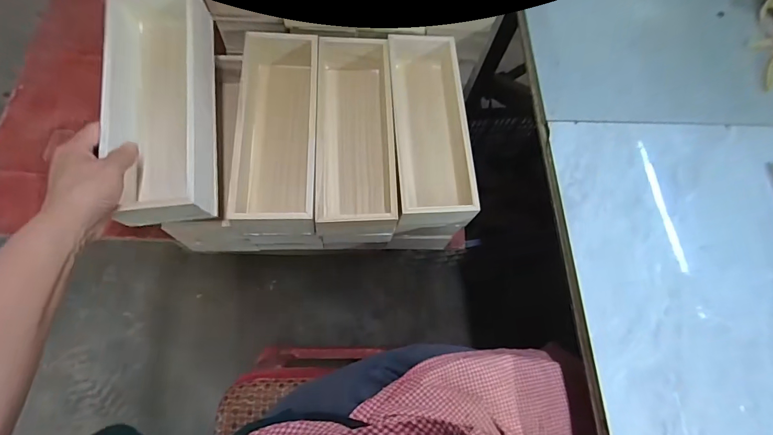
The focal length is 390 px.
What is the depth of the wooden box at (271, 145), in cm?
53.8
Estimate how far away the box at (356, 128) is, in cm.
55.4
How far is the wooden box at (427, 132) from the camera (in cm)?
56.6
